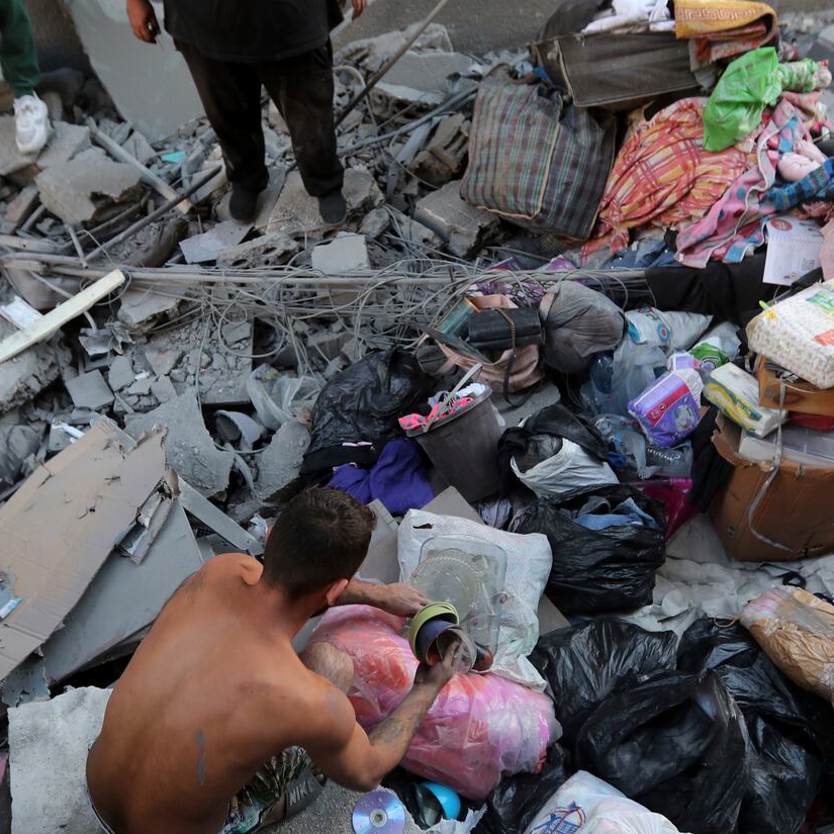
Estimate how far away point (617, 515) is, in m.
3.040
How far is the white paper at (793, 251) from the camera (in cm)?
358.0
